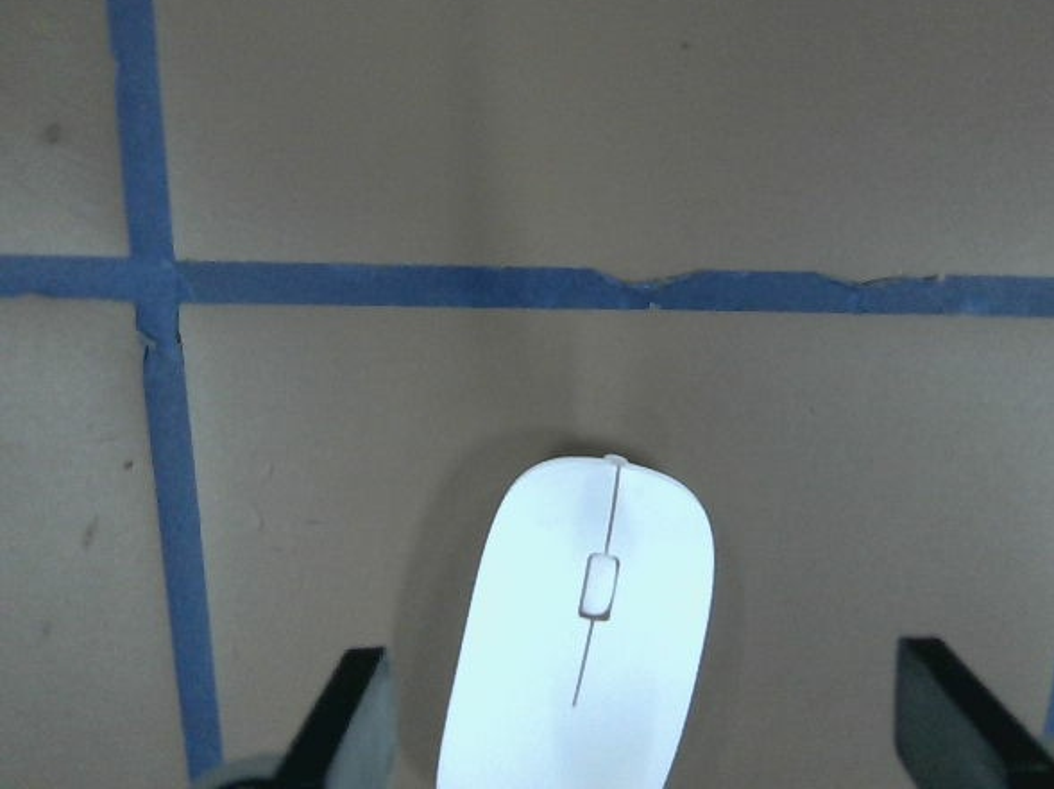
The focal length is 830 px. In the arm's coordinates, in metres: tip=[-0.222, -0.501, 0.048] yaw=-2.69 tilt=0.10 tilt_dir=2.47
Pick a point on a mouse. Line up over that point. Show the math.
Mouse: at (591, 605)
Where the gripper would land: (619, 572)
Offset right in the picture: about -0.007 m
Offset up in the picture: about -0.008 m
Picture right, in the arm's axes = (cos(yaw), sin(yaw)) = (cos(-2.69), sin(-2.69)) = (-0.900, -0.436)
Picture up, in the arm's axes = (-sin(yaw), cos(yaw)) = (0.436, -0.900)
Move = offset right * picture right + offset up * picture up = -0.007 * (-0.900, -0.436) + (-0.008) * (0.436, -0.900) = (0.003, 0.010) m
New position = tip + move = (-0.222, -0.501) + (0.003, 0.010) = (-0.219, -0.491) m
Distance to move = sqrt(0.003^2 + 0.010^2) = 0.010 m
Already lined up (within 0.02 m)? 0.010 < 0.02, so yes
